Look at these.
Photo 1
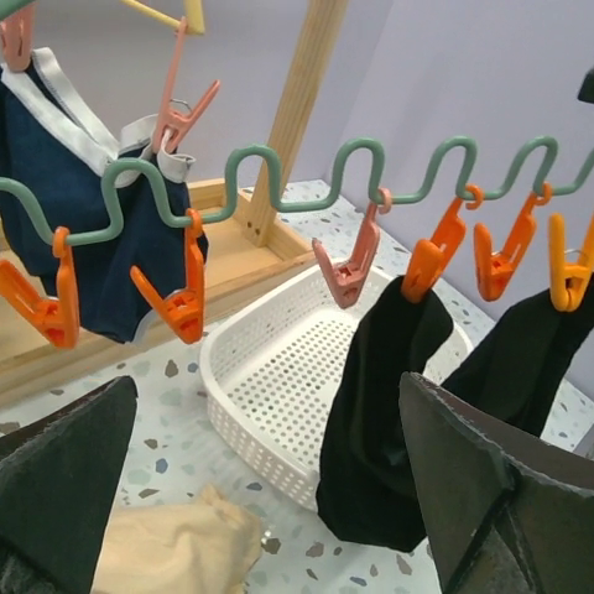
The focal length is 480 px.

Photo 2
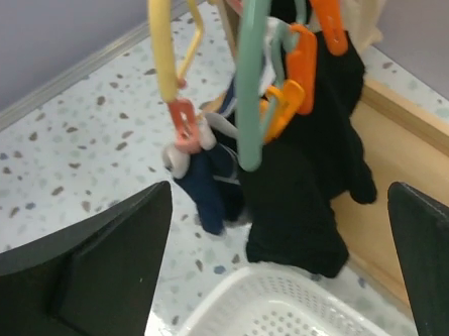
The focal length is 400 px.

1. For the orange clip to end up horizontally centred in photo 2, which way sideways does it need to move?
Left.
